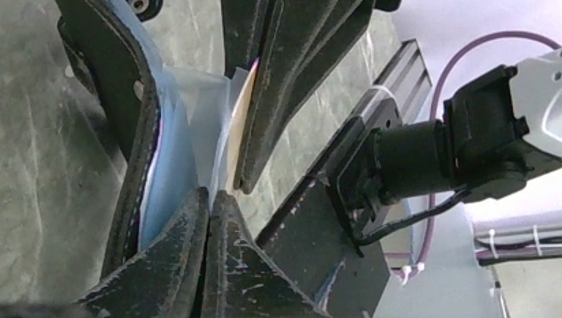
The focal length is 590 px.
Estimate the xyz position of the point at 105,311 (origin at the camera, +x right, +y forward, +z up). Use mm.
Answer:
(-23, 75, -20)

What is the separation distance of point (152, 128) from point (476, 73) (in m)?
0.688

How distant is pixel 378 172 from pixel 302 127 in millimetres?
102

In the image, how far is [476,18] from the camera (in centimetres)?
72.8

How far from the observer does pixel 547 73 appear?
0.418 meters

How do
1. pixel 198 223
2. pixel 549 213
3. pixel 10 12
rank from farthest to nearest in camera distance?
1. pixel 549 213
2. pixel 10 12
3. pixel 198 223

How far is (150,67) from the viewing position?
0.517ft

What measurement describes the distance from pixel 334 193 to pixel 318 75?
0.827 feet

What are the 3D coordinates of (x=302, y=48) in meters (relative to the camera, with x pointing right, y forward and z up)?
(0.006, 0.165, 0.031)

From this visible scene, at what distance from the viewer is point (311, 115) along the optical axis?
0.455 meters

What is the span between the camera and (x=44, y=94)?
23.7cm

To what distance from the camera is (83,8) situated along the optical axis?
181 mm

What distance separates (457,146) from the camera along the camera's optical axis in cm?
47.1

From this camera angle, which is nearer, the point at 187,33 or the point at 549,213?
the point at 187,33

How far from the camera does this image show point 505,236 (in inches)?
31.76

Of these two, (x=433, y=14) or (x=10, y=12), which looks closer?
(x=10, y=12)

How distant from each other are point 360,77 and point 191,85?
0.427m

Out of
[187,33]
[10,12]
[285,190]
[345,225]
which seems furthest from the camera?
[345,225]

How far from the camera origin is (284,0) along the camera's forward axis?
162 millimetres

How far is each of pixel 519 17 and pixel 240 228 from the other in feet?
2.244

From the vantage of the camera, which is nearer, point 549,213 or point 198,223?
point 198,223

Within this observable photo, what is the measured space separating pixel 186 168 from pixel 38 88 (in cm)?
12.0

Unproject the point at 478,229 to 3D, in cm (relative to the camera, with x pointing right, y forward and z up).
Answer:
(26.8, 82.8, -9.6)
